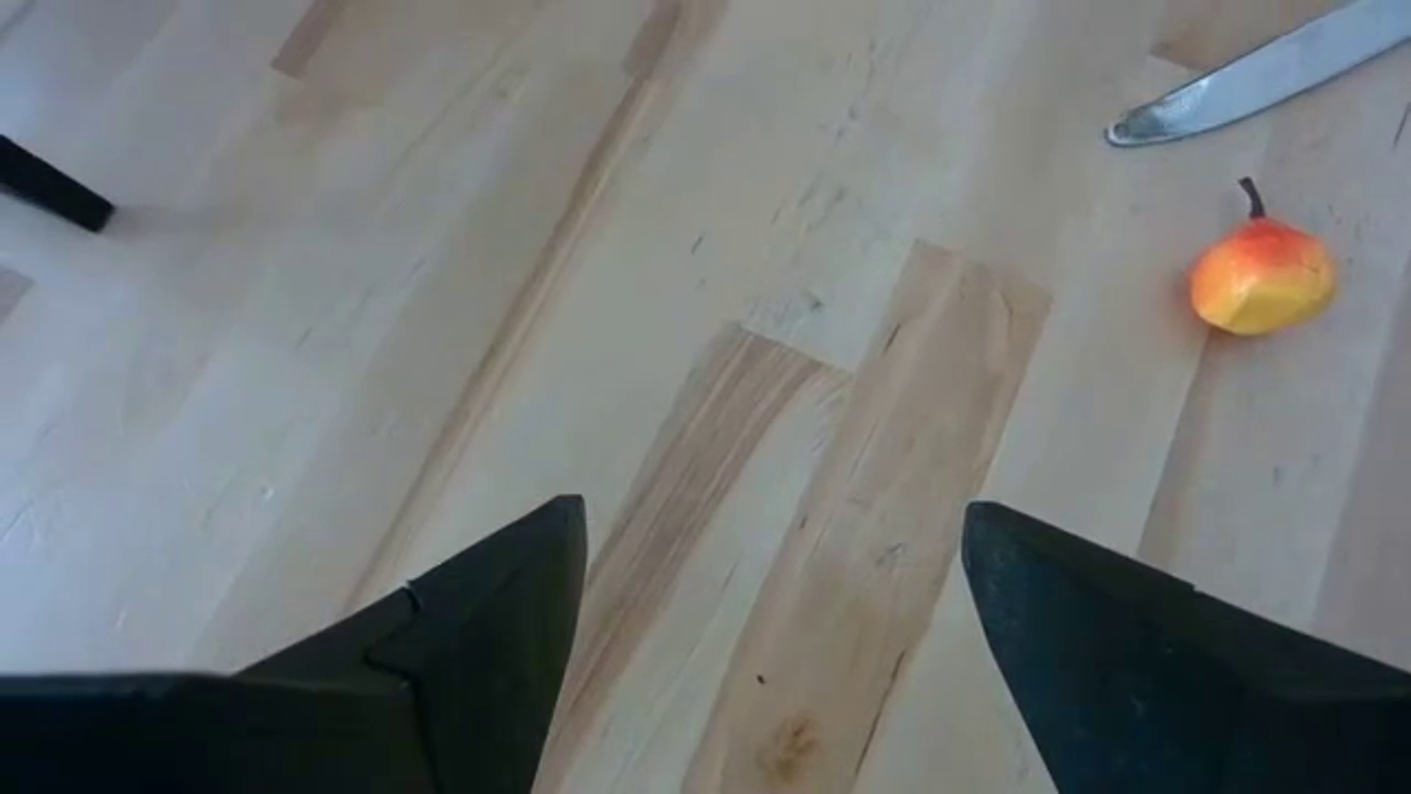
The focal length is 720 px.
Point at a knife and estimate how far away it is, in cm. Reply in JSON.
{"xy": [1178, 117], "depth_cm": 22.0}
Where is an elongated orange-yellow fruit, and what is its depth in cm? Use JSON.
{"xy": [1266, 272], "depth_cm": 18.1}
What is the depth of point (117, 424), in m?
0.206
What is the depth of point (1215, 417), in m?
0.198
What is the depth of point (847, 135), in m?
0.223
